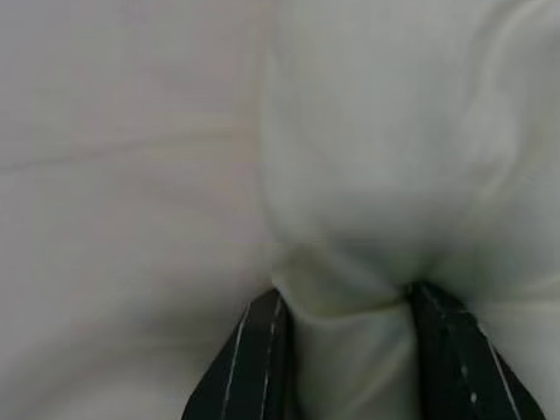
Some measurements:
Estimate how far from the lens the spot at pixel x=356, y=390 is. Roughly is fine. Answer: 9 cm
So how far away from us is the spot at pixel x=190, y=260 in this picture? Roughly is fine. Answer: 11 cm
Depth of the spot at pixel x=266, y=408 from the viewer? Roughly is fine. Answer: 7 cm
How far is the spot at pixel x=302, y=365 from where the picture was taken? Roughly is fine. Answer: 9 cm
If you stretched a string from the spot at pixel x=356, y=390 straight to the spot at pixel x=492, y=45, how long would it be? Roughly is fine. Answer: 6 cm
